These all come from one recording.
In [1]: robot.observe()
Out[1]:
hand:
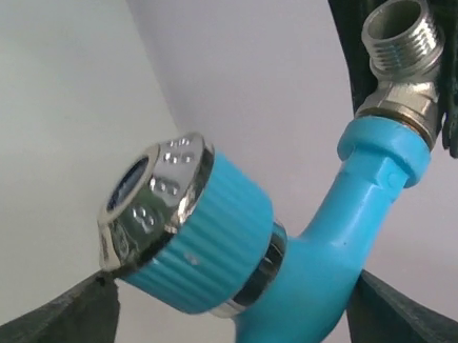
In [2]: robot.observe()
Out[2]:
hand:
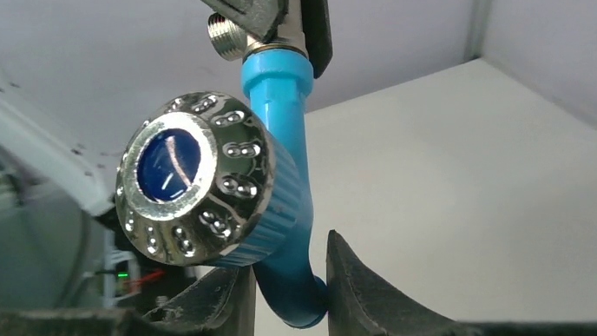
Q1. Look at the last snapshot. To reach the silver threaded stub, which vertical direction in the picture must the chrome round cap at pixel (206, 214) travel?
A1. up

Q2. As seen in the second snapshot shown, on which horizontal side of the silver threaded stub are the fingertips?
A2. right

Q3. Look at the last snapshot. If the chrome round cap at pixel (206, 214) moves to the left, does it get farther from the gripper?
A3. yes

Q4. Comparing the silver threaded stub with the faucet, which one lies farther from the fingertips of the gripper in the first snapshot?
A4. the silver threaded stub

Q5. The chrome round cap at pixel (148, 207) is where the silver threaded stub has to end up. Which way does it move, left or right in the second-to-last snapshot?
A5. left

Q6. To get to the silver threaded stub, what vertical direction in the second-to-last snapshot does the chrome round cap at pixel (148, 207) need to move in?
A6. up

